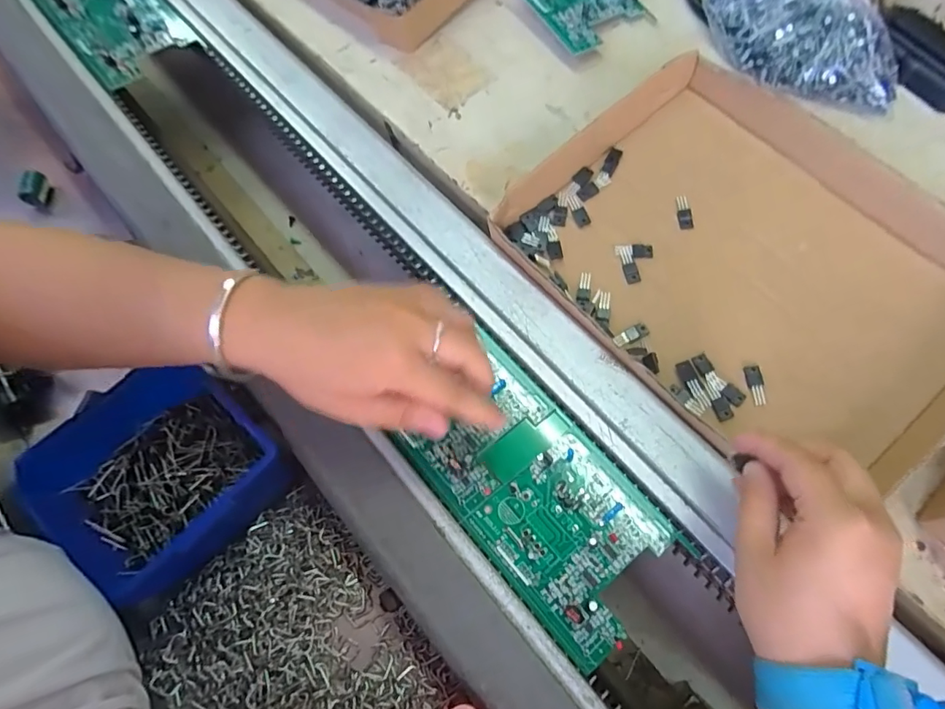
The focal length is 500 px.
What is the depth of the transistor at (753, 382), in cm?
34.2
